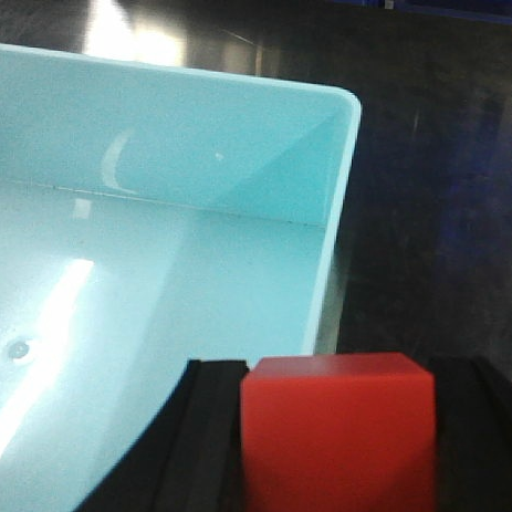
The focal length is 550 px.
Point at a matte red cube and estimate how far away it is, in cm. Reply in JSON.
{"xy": [337, 434], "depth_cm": 9.4}
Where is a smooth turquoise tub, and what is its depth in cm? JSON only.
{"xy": [160, 204], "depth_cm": 34.8}
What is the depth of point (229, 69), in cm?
43.8
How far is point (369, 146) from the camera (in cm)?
39.6
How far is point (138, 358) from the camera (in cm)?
29.2
